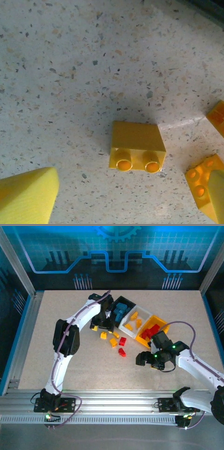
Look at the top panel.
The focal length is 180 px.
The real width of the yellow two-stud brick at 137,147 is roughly 3 centimetres.
